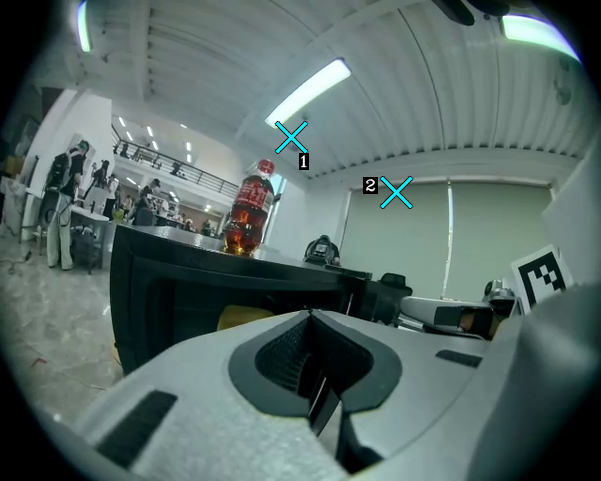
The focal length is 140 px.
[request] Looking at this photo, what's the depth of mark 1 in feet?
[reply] The camera sees mark 1 at a depth of 6.7 feet.
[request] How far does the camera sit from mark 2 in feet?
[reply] The distance between the camera and mark 2 comes out to 6.6 feet.
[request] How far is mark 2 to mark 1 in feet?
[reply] The vector from mark 2 to mark 1 has a length of 6.4 feet.
